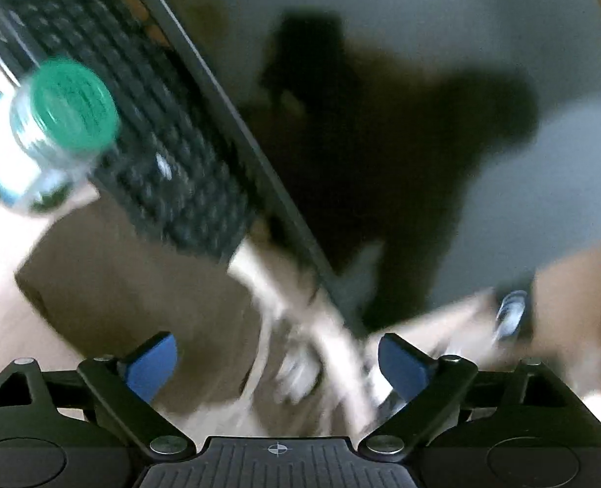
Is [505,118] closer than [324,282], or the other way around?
[505,118]

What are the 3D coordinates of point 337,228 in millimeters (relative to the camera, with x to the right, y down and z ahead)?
(35, -15, 351)

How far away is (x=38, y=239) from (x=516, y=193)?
16.25 inches

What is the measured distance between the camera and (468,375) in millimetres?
84

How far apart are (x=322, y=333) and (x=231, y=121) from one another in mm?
365

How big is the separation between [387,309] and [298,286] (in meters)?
0.164

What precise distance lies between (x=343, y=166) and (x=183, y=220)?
0.147 metres

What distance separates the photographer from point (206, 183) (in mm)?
315

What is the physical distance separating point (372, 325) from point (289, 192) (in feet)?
0.604

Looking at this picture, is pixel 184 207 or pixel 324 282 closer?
pixel 184 207

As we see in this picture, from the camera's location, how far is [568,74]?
0.837ft

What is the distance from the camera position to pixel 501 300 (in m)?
0.595

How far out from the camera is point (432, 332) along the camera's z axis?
2.199 ft

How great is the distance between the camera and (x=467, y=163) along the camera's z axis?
0.311 metres

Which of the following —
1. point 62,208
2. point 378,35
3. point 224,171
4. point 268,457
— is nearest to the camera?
point 268,457

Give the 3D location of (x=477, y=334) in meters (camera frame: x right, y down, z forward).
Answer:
(0.358, 0.178, 0.659)

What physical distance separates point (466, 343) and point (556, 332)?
0.219 m

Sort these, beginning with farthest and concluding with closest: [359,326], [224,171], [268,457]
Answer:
[359,326] → [224,171] → [268,457]

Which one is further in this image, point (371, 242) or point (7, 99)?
point (371, 242)

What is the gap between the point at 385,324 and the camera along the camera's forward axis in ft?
1.335

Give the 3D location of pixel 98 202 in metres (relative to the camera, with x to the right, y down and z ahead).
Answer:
(-0.147, -0.032, 0.237)

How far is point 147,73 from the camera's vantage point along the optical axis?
265 millimetres

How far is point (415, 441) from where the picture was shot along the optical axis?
6.0 centimetres
